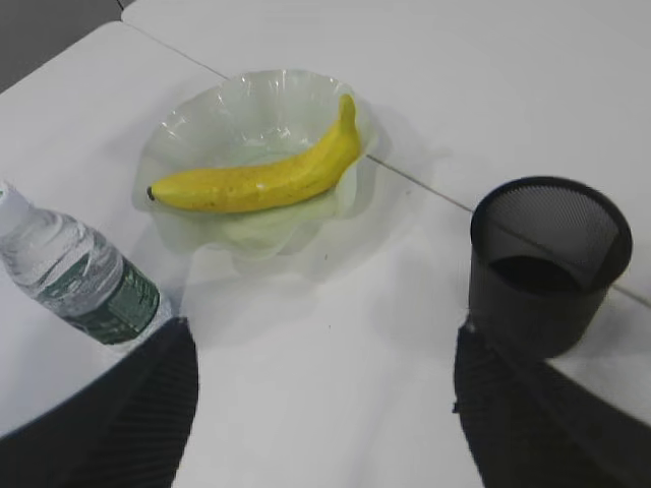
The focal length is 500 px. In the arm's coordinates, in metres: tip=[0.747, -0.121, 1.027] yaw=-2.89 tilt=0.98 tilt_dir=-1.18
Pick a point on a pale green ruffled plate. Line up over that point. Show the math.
Pale green ruffled plate: pixel (254, 94)
Spot straight below the gripper: (396, 451)
Offset right in the image ≈ -0.112 m
Offset up in the image ≈ 0.337 m
Image right, in the arm's axes = (cos(yaw), sin(yaw)) = (cos(-2.89), sin(-2.89)) = (-0.969, -0.249)
Image up, in the arm's axes = (-sin(yaw), cos(yaw)) = (0.249, -0.969)
Move = offset right * image right + offset up * image up = -0.112 * (-0.969, -0.249) + 0.337 * (0.249, -0.969) = (0.192, -0.299) m
Goal = tip + move = (0.747, -0.121) + (0.192, -0.299) = (0.939, -0.420) m
Distance to move = sqrt(0.192^2 + (-0.299)^2) = 0.355 m
Already lined up (within 0.02 m)? 0.355 >= 0.02, so no
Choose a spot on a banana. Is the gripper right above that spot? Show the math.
Banana: pixel (259, 178)
Spot straight below the gripper: (396, 451)
Offset right in the image ≈ -0.098 m
Offset up in the image ≈ 0.222 m
Image right, in the arm's axes = (cos(yaw), sin(yaw)) = (cos(-2.89), sin(-2.89)) = (-0.969, -0.249)
Image up, in the arm's axes = (-sin(yaw), cos(yaw)) = (0.249, -0.969)
Move = offset right * image right + offset up * image up = -0.098 * (-0.969, -0.249) + 0.222 * (0.249, -0.969) = (0.150, -0.191) m
Goal = tip + move = (0.747, -0.121) + (0.150, -0.191) = (0.897, -0.312) m
Distance to move = sqrt(0.150^2 + (-0.191)^2) = 0.243 m
Lined up (within 0.02 m)? 0.243 >= 0.02, so no
